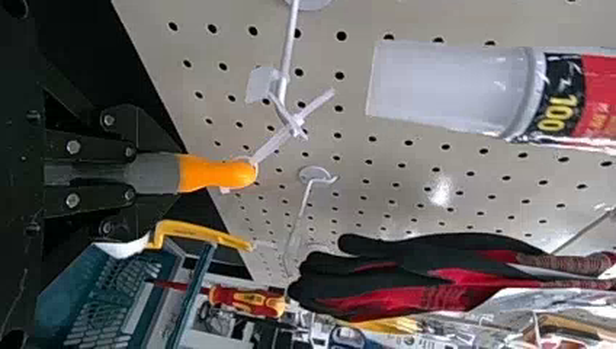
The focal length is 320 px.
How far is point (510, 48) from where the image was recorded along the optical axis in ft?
0.353

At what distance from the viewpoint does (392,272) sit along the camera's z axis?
0.226m

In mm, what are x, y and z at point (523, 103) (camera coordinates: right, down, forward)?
(70, -23, 101)

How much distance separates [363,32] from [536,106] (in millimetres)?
119

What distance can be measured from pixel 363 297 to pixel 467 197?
5.42 inches

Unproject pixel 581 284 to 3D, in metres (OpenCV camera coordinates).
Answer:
(0.180, 0.073, 0.205)

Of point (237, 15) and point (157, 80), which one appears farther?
point (157, 80)

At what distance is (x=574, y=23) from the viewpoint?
0.541 ft

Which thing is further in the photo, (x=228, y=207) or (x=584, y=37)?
(x=228, y=207)

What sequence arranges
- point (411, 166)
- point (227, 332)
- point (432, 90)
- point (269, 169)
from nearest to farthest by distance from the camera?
point (432, 90)
point (411, 166)
point (269, 169)
point (227, 332)

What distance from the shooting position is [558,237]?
31.4 centimetres

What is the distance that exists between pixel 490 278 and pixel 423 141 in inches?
4.27

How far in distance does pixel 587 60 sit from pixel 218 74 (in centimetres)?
21.4

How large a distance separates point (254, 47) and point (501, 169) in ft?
0.711

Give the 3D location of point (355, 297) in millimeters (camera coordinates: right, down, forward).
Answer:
(37, 97, 245)

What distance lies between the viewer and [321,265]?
23.0 cm

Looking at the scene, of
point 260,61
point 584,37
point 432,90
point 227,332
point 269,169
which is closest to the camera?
point 432,90

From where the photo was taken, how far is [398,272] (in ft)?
0.741

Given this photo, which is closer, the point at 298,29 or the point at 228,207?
the point at 298,29

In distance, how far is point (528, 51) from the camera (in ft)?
0.339

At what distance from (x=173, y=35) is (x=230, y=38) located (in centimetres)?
4.3

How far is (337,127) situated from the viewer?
0.256 meters

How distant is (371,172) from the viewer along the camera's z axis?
0.293 m
